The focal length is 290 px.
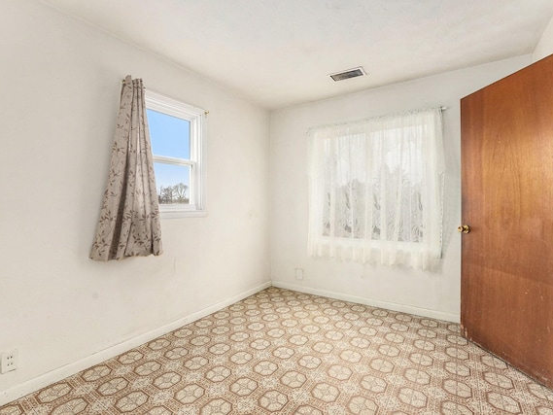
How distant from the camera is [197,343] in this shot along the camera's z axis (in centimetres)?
236

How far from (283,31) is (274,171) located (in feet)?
6.35

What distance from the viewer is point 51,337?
73.6 inches

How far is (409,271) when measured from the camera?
9.48 feet

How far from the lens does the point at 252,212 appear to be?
142 inches

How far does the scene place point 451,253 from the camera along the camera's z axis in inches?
105

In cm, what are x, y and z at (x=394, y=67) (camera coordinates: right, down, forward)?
(109, -129, 261)

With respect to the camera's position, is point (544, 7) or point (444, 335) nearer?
point (544, 7)

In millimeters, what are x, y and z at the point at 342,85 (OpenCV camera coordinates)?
(702, -1293, 3009)

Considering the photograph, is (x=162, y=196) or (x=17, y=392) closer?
(x=17, y=392)

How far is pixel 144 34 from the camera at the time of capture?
85.4 inches

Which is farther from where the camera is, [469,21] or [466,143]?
[466,143]

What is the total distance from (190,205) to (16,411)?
5.83 feet

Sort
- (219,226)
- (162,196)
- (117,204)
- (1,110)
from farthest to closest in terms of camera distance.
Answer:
1. (219,226)
2. (162,196)
3. (117,204)
4. (1,110)

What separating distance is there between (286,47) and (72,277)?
7.50ft

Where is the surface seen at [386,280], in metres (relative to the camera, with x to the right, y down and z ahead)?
(1.18, 0.78, 3.03)

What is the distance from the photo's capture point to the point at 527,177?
183 cm

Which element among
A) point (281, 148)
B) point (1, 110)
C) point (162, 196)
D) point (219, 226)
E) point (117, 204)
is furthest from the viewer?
point (281, 148)

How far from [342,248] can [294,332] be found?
3.81ft

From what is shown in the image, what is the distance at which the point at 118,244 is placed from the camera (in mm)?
2120

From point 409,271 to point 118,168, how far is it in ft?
9.10

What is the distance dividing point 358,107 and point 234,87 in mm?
1378

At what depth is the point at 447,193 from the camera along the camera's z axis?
267 cm
